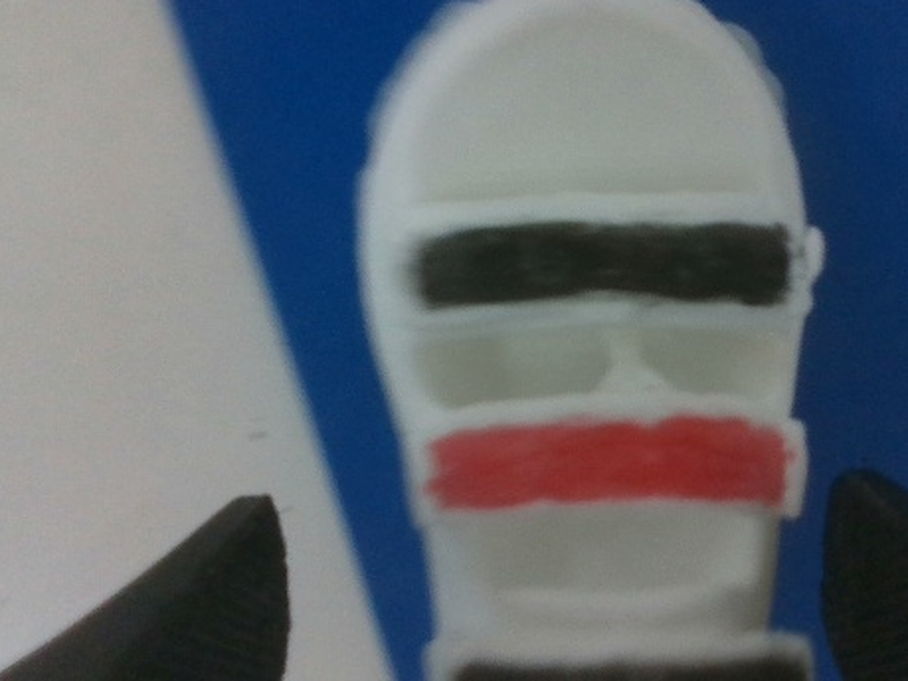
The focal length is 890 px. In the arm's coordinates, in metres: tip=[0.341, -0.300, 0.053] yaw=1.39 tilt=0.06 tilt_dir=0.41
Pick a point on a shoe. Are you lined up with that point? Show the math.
Shoe: at (594, 345)
Where the gripper would land: (560, 447)
Offset right in the picture ≈ 0.003 m
Offset up in the picture ≈ 0.032 m
Picture right, in the arm's axes = (cos(yaw), sin(yaw)) = (cos(1.39), sin(1.39)) = (0.180, 0.984)
Picture up, in the arm's axes = (-sin(yaw), cos(yaw)) = (-0.984, 0.180)
Move = offset right · picture right + offset up · picture up = 0.003 · (0.180, 0.984) + 0.032 · (-0.984, 0.180) = (-0.031, 0.009) m
Goal = tip + move = (0.341, -0.300) + (-0.031, 0.009) = (0.310, -0.291) m
Length of the move = √((-0.031)² + 0.009²) = 0.032 m
Lined up (within 0.02 m)? 0.032 ≥ 0.02, so no
